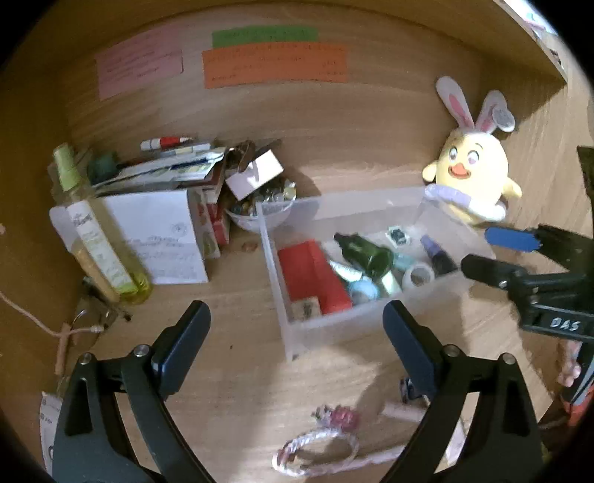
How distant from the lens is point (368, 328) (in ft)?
0.674

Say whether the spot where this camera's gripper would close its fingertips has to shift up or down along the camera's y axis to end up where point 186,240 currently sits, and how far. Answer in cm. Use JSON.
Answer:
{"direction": "up", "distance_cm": 3.5}

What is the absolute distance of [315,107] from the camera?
302 millimetres

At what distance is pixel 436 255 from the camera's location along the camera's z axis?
0.275 m

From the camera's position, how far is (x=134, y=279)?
0.229 meters

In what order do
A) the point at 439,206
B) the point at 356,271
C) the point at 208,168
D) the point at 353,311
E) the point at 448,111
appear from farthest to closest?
1. the point at 448,111
2. the point at 439,206
3. the point at 356,271
4. the point at 208,168
5. the point at 353,311

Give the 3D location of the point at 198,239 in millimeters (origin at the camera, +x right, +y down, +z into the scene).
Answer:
(-110, -1, 239)

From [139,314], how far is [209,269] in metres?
0.118

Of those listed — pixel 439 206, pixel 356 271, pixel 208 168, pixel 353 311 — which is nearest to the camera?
pixel 353 311

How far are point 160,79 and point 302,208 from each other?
28.2 centimetres

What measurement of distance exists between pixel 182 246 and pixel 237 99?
0.216 metres

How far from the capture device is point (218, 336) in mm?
219

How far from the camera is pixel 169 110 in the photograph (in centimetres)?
25.5

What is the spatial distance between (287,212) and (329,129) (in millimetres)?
165

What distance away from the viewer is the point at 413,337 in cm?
7.6

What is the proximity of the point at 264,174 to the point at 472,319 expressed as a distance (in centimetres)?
33.2

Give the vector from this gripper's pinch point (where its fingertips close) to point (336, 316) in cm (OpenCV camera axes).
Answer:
(2.9, 2.1, 2.8)

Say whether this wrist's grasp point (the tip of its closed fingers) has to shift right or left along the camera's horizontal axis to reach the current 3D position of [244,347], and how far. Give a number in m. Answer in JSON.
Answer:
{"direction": "left", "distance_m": 0.053}

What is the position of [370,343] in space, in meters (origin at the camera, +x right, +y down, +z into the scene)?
(0.077, 0.107, 0.212)

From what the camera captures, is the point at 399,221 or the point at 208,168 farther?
the point at 399,221

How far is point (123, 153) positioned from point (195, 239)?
0.224 metres

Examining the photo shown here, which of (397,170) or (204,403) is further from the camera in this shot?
(397,170)

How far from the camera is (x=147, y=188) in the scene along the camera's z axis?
19.5 centimetres

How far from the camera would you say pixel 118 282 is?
212mm

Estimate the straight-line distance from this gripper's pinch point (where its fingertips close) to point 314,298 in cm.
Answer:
7.5

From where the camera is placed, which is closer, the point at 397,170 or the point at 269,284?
the point at 269,284

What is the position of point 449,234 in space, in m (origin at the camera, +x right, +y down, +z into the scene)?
(0.215, -0.008, 0.271)
